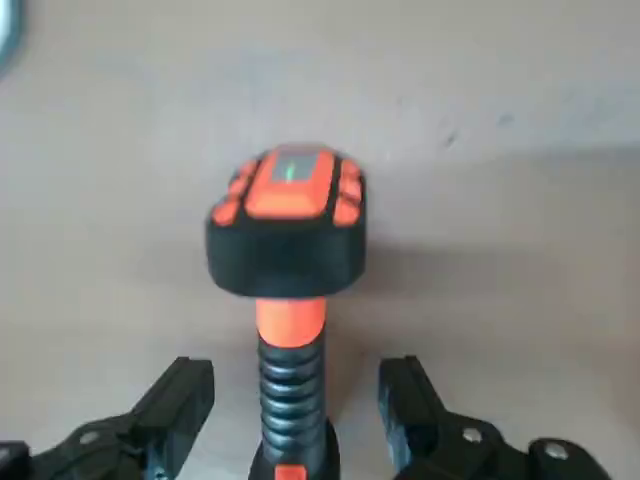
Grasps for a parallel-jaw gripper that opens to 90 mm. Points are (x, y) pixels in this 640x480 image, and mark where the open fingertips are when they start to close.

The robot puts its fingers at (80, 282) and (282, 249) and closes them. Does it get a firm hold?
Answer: No

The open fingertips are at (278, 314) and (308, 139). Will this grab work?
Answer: Yes

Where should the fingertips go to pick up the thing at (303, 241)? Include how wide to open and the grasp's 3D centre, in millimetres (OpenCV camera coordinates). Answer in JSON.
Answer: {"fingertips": [[195, 213], [392, 215]], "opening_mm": 78, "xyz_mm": [-12, -12, 153]}

